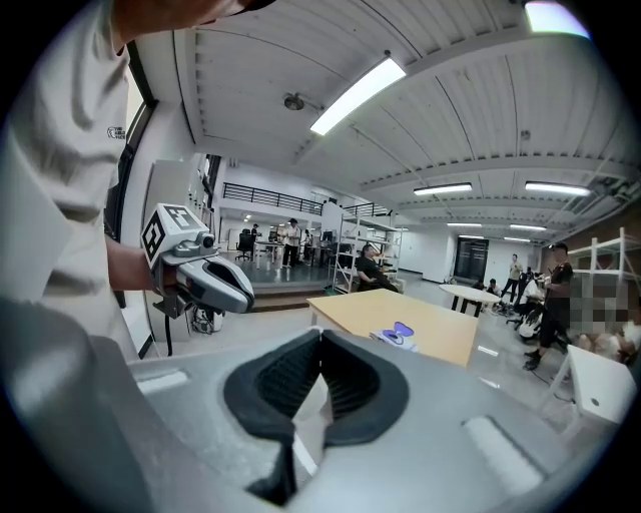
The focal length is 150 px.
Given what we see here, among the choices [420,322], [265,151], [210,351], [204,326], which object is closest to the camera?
[420,322]

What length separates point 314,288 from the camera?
3.58m

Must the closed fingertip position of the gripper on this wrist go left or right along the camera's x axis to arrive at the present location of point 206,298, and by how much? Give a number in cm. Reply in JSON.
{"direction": "left", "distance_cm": 14.7}

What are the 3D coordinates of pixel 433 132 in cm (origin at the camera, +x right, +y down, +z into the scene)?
(156.2, -172.4, 146.7)

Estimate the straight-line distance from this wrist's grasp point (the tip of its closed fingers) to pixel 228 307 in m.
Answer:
0.14

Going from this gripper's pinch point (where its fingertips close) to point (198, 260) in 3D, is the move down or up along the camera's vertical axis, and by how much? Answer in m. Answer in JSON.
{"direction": "up", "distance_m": 0.046}

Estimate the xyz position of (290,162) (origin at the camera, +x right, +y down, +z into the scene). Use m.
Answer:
(-0.652, -1.956, 2.855)

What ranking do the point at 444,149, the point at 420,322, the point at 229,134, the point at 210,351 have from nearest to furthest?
the point at 420,322, the point at 210,351, the point at 444,149, the point at 229,134

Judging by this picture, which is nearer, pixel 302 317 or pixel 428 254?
pixel 302 317

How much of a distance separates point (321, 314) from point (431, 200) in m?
4.93

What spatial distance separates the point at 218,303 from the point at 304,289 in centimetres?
326.9

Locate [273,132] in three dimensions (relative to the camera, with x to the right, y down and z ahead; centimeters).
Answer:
(-79.5, -203.7, 203.0)

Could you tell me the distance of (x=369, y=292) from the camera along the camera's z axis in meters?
1.51

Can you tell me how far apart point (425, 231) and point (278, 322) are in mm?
6277

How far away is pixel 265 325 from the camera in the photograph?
6.550 feet

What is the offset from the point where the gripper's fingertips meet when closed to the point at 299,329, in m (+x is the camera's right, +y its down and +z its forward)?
(-0.309, 1.013, 1.932)

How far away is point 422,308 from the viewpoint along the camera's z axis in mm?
1105

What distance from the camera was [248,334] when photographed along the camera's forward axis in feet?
5.57

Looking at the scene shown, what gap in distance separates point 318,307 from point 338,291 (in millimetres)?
2768

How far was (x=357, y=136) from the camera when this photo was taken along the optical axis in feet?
6.54

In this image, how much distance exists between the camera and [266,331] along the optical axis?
6.062 ft

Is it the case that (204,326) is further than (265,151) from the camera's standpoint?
No

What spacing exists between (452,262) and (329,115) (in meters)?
6.75

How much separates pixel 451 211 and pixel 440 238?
4.378 feet

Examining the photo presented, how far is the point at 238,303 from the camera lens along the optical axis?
17.7 cm

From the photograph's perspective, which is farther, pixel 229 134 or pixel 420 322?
pixel 229 134

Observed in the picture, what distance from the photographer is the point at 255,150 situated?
2.45 meters
